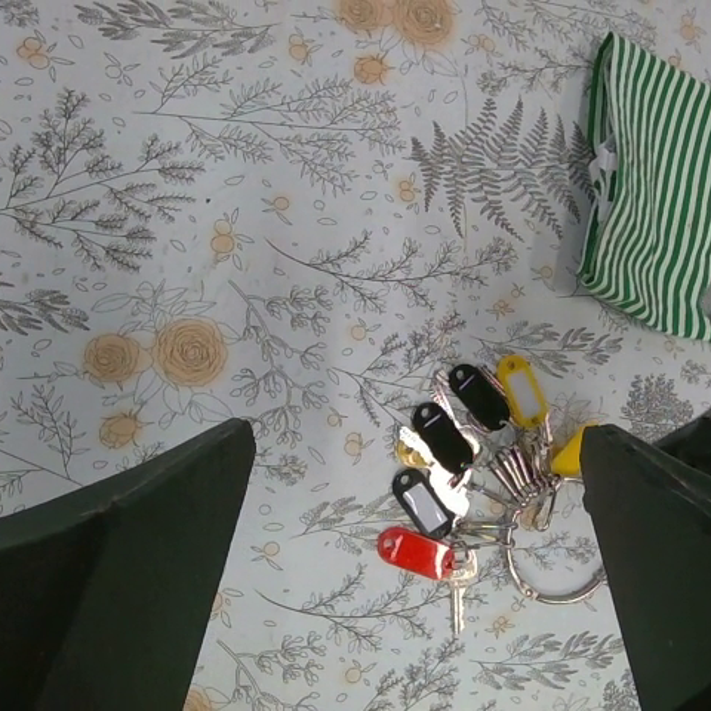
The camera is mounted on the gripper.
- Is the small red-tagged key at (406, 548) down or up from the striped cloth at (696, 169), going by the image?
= down
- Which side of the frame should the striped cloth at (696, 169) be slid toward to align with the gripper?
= left
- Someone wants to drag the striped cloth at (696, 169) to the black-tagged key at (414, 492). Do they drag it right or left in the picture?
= left
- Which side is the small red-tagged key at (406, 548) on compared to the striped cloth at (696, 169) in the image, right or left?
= left
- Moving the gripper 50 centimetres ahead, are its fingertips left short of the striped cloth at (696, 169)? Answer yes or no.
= no
